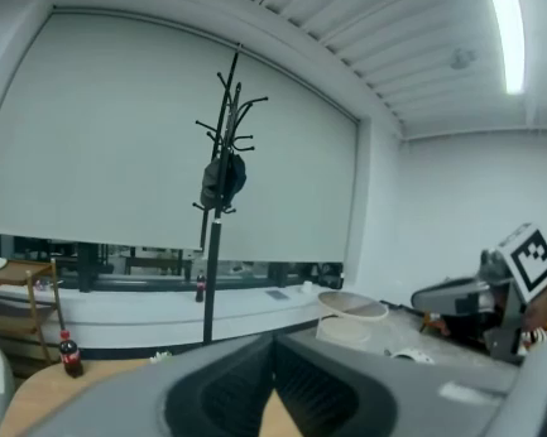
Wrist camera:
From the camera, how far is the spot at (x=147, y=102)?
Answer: Close to 1.04 m.
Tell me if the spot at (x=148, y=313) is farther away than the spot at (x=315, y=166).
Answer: No
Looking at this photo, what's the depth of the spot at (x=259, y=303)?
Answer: Estimated at 1.41 m.
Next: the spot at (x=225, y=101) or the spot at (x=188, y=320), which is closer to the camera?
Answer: the spot at (x=188, y=320)
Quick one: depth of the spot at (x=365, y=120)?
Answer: About 2.22 m from the camera.
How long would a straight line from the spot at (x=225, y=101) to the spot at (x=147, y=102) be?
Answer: Close to 0.57 m.
